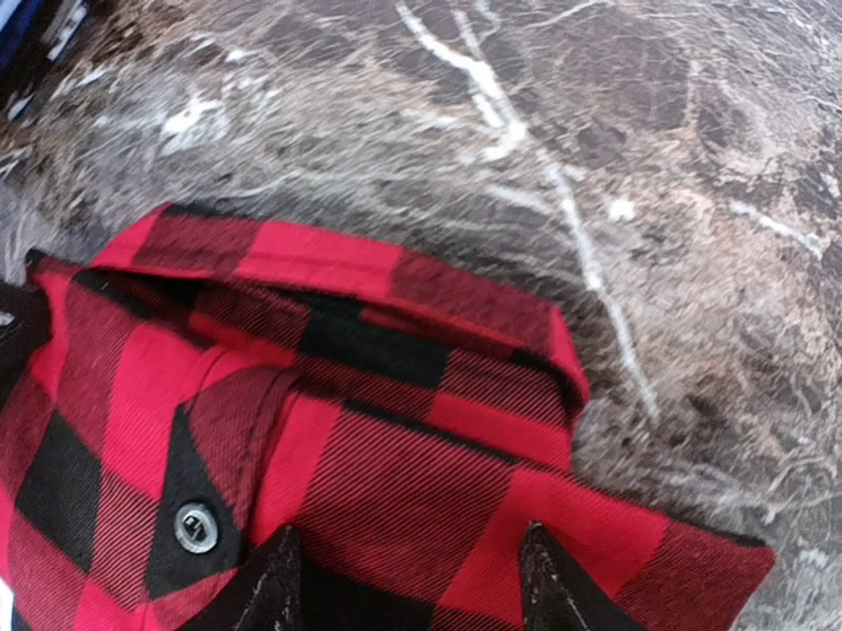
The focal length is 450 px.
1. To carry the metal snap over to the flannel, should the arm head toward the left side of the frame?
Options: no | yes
no
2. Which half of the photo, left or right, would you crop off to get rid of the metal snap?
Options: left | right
left
